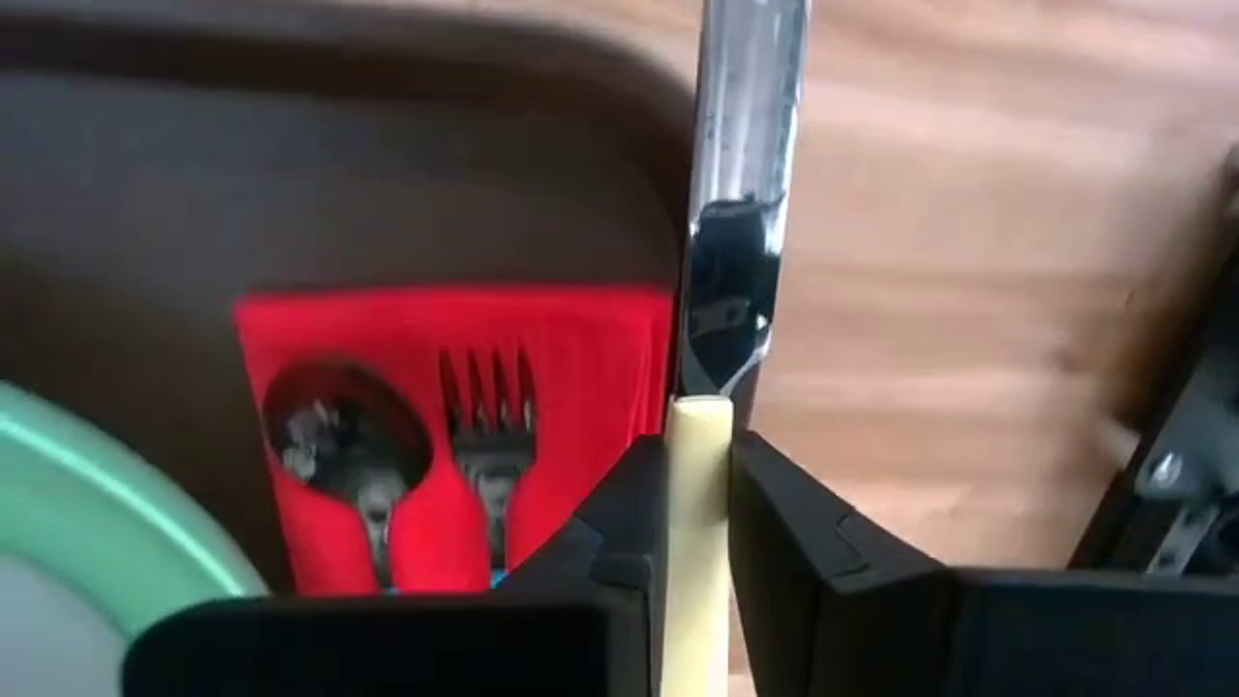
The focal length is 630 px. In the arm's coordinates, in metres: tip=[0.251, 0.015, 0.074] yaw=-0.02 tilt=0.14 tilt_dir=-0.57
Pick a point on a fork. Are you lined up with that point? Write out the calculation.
Fork: at (492, 434)
Going straight down, the gripper lands at: (634, 298)
Offset right in the image ≈ -0.043 m
Offset up in the image ≈ -0.040 m
Image right, in the arm's axes = (cos(yaw), sin(yaw)) = (cos(-0.02), sin(-0.02)) = (1.000, -0.020)
Image up, in the arm's axes = (-sin(yaw), cos(yaw)) = (0.020, 1.000)
Move = offset right × image right + offset up × image up = -0.043 × (1.000, -0.020) + (-0.040) × (0.020, 1.000) = (-0.044, -0.039) m
Target = tip + move = (0.251, 0.015) + (-0.044, -0.039) = (0.207, -0.024) m
Distance to move = √((-0.044)² + (-0.039)²) = 0.059 m
Lined up (within 0.02 m)? 0.059 ≥ 0.02, so no
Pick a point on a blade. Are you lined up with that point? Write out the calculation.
Blade: at (750, 78)
Going straight down, the gripper lands at: (634, 298)
Offset right in the image ≈ 0.009 m
Offset up in the image ≈ 0.059 m
Image right, in the arm's axes = (cos(yaw), sin(yaw)) = (cos(-0.02), sin(-0.02)) = (1.000, -0.020)
Image up, in the arm's axes = (-sin(yaw), cos(yaw)) = (0.020, 1.000)
Move = offset right × image right + offset up × image up = 0.009 × (1.000, -0.020) + 0.059 × (0.020, 1.000) = (0.010, 0.059) m
Target = tip + move = (0.251, 0.015) + (0.010, 0.059) = (0.261, 0.074) m
Distance to move = √(0.010² + 0.059²) = 0.060 m
Lined up (within 0.02 m)? 0.060 ≥ 0.02, so no
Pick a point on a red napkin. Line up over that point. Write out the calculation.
Red napkin: at (591, 332)
Going straight down, the gripper lands at: (634, 298)
Offset right in the image ≈ -0.013 m
Offset up in the image ≈ -0.008 m
Image right, in the arm's axes = (cos(yaw), sin(yaw)) = (cos(-0.02), sin(-0.02)) = (1.000, -0.020)
Image up, in the arm's axes = (-sin(yaw), cos(yaw)) = (0.020, 1.000)
Move = offset right × image right + offset up × image up = -0.013 × (1.000, -0.020) + (-0.008) × (0.020, 1.000) = (-0.013, -0.008) m
Target = tip + move = (0.251, 0.015) + (-0.013, -0.008) = (0.238, 0.007) m
Distance to move = √((-0.013)² + (-0.008)²) = 0.015 m
Lined up before moving (within 0.02 m)? 0.015 < 0.02, so yes
